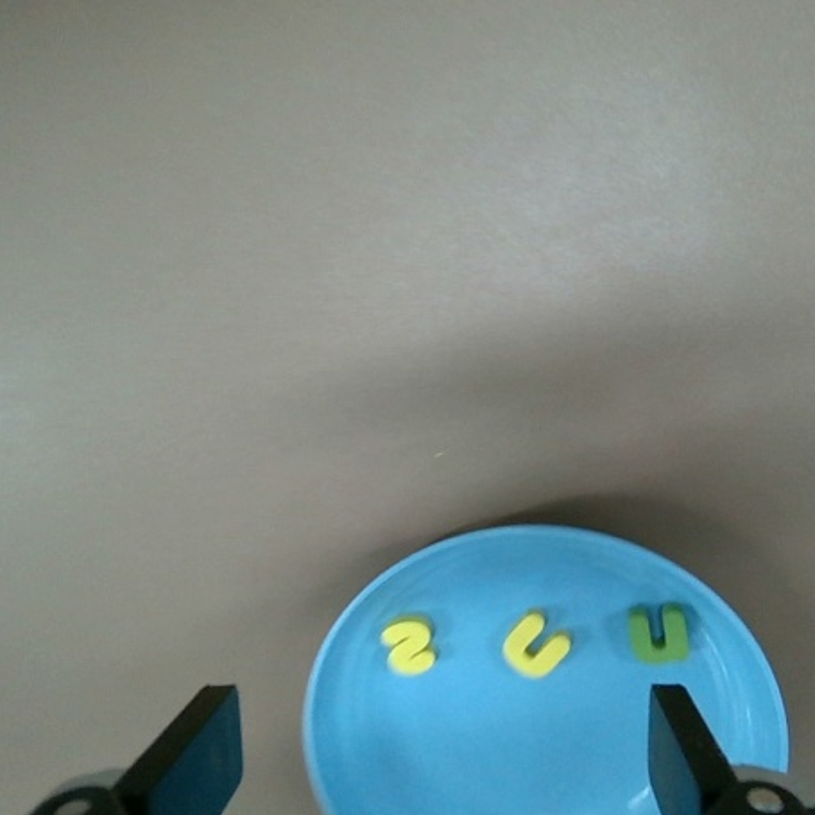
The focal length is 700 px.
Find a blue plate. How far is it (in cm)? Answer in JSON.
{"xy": [463, 760], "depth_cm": 30.8}
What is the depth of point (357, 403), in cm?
28.4
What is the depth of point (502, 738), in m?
0.30
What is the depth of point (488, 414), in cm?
27.8
